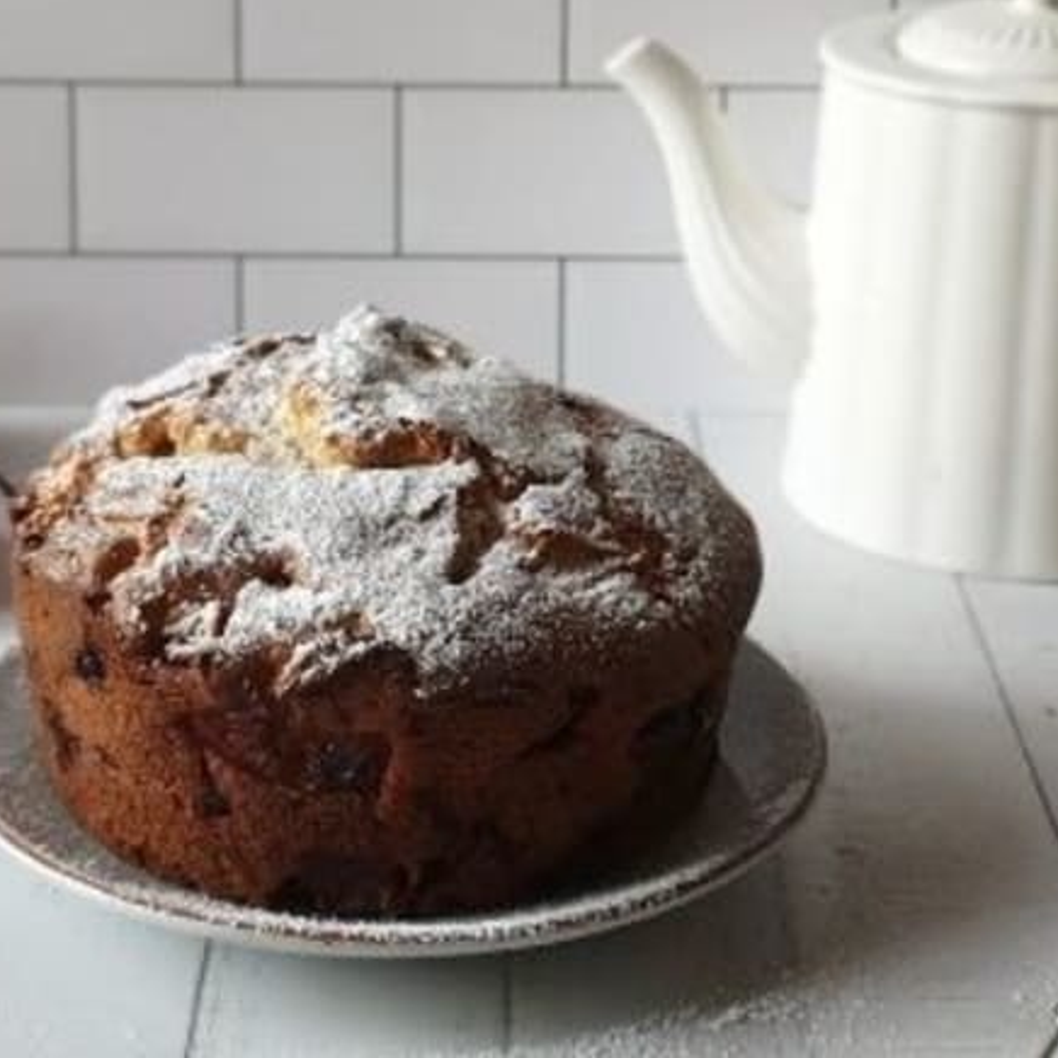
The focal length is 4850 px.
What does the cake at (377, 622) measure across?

17 cm

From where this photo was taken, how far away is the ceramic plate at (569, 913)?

113 cm

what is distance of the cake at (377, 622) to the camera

113 cm

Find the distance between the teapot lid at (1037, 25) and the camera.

137 cm

